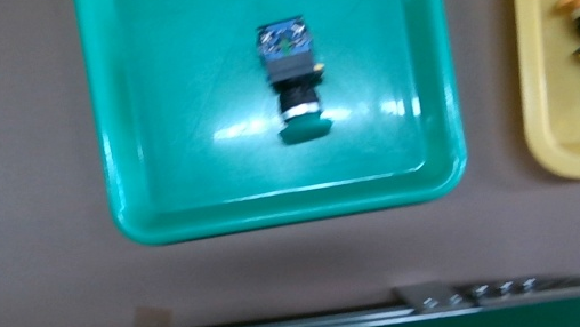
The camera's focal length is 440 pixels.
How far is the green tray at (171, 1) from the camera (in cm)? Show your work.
Physical span ≈ 25.1 cm
Edge pixels: (90, 89), (446, 32)
Span in pixels = √((446 − 90)² + (89 − 32)²) = 361 px
Distance from the camera = focal length × physical span / span in pixels = 440 × 25.1 / 361 = 30.6 cm
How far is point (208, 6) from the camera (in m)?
0.330
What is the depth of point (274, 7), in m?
0.327
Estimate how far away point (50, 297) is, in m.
0.349
